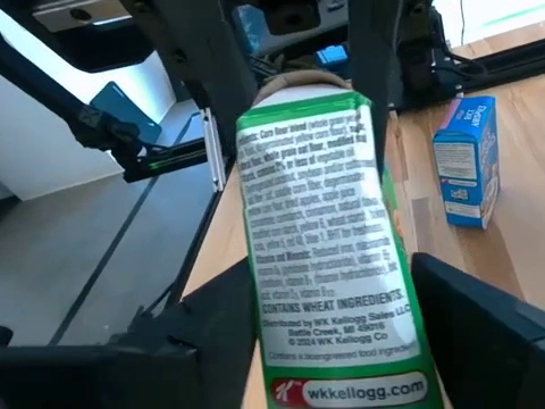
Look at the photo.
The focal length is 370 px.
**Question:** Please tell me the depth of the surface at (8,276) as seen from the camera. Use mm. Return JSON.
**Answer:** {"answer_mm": 2777}

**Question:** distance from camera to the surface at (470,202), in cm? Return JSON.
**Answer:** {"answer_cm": 36.3}

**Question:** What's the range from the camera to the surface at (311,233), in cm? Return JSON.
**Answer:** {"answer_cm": 8.2}

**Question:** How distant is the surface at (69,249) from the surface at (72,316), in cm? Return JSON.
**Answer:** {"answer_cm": 72.7}

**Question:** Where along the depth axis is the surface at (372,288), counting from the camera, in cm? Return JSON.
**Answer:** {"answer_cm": 7.7}

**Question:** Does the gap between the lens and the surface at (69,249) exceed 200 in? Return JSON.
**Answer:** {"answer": false}

